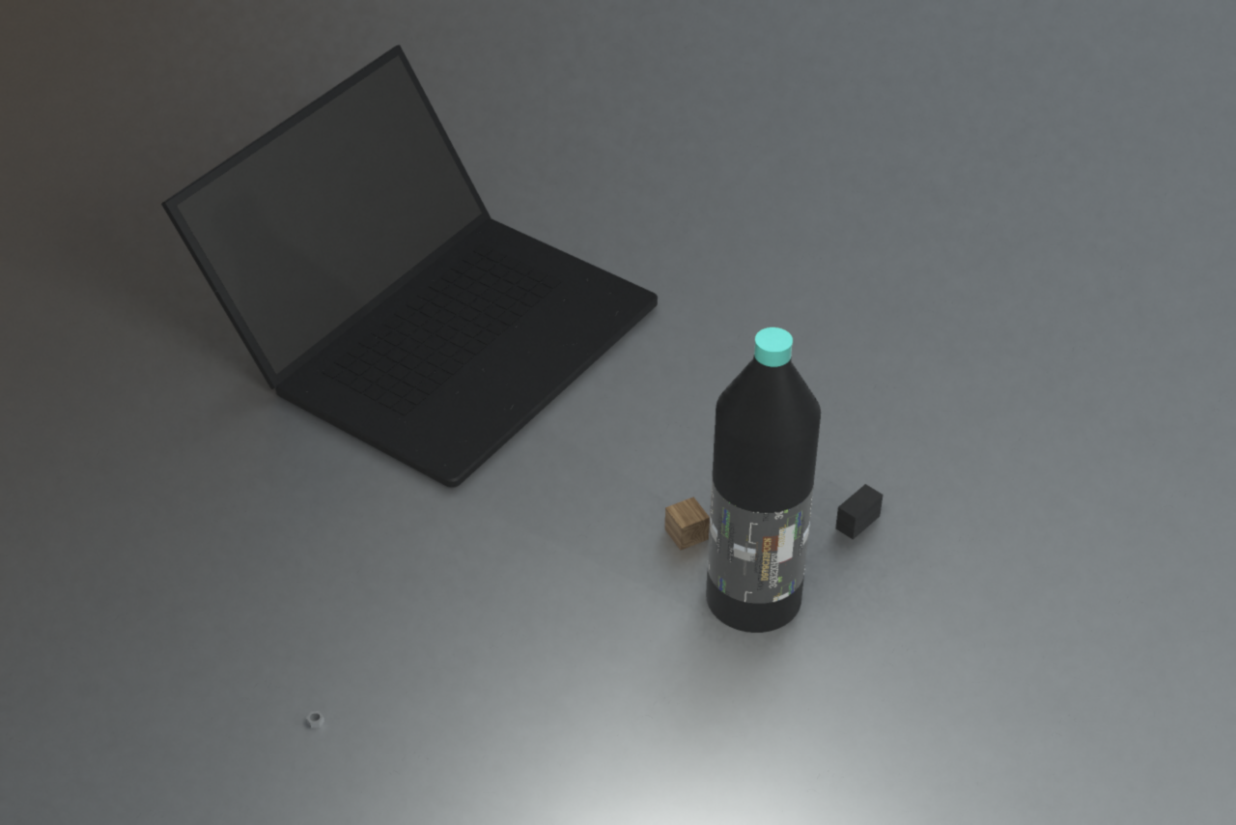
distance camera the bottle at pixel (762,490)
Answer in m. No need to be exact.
1.6 metres.
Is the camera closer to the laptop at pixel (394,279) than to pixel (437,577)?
No.
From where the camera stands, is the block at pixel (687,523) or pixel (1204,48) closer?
The block at pixel (687,523).
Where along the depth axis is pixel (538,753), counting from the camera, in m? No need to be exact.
1.6 metres.
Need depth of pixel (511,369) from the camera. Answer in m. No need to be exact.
2.0 metres.
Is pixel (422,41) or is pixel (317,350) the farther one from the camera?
Pixel (422,41).
